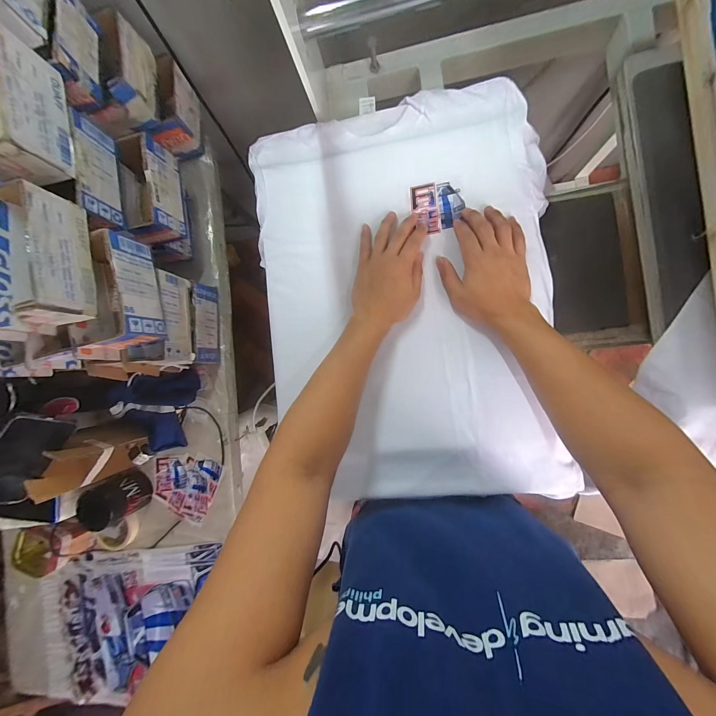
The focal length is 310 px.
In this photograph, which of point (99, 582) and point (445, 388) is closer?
point (445, 388)

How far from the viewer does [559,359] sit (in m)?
0.349

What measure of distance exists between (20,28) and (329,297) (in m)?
0.530

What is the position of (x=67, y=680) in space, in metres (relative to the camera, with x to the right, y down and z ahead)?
(-0.679, 0.754, 0.727)

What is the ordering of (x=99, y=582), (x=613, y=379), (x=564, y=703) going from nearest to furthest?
(x=564, y=703) → (x=613, y=379) → (x=99, y=582)

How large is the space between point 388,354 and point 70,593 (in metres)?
0.964

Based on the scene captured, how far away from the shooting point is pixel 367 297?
435 millimetres

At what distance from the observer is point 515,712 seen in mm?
174

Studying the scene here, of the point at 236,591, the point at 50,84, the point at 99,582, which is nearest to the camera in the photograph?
the point at 236,591

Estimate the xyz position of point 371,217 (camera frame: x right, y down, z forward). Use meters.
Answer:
(0.021, -0.218, 0.480)

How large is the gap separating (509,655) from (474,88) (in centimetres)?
67.1

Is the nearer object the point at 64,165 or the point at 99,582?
the point at 64,165

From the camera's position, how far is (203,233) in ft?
2.251

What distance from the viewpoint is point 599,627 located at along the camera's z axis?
21.1cm

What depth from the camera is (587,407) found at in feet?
1.022

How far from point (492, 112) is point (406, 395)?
1.433 ft

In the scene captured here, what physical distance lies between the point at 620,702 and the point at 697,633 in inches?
3.24

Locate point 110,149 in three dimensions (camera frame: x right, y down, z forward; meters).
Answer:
(-0.408, -0.345, 0.513)

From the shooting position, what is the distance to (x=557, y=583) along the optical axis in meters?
0.259

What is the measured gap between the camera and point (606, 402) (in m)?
0.305

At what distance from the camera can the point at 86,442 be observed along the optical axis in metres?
0.569

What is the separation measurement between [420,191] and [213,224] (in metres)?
0.475
